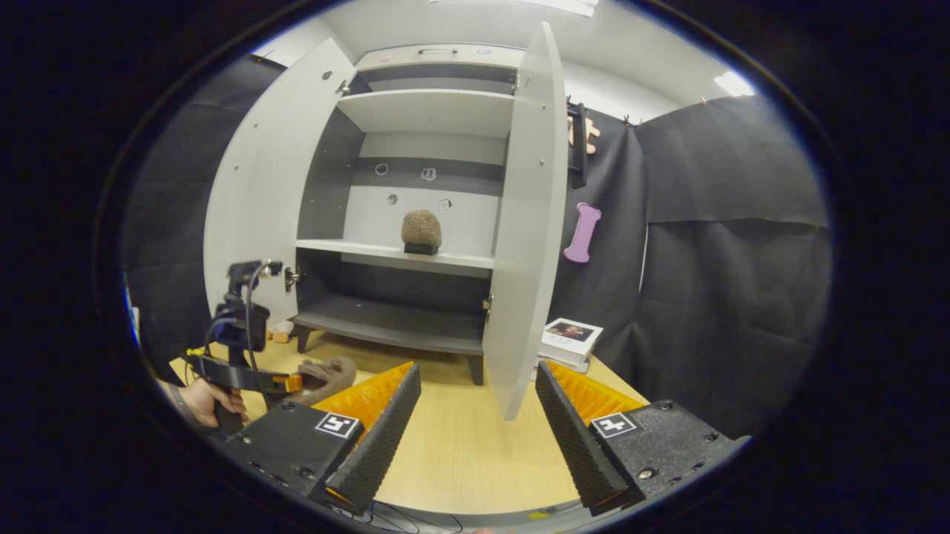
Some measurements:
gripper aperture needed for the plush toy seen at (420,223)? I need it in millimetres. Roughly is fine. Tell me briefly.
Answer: About 70 millimetres, judging by the image.
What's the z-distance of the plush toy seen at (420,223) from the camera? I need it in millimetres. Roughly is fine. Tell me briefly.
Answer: 403 millimetres, roughly.
